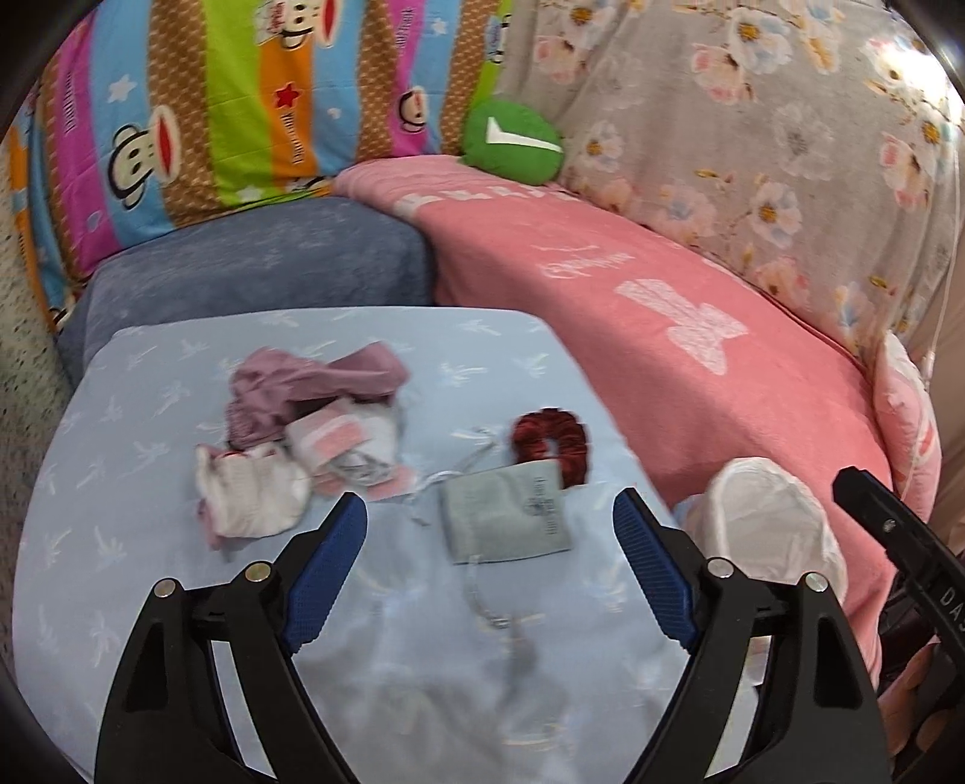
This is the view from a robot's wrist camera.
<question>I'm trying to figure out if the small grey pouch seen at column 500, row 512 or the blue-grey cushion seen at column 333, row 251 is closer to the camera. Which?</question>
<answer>The small grey pouch, by the look of it.</answer>
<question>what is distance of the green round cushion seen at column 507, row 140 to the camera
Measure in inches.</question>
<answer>About 39.5 inches.</answer>
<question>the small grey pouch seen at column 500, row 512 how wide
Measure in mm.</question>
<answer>92 millimetres wide.</answer>
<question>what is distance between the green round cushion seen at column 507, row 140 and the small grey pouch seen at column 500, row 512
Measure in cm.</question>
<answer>Just about 117.3 centimetres.</answer>
